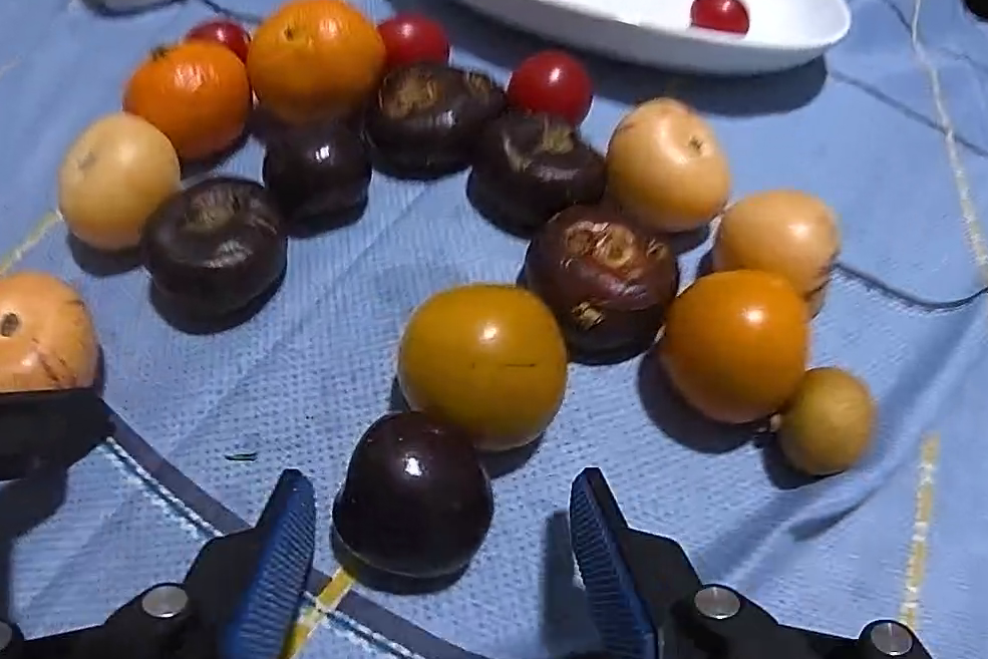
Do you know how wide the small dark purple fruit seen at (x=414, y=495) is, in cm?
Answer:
roughly 2.8 cm
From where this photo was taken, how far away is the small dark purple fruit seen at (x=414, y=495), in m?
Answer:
roughly 0.108 m
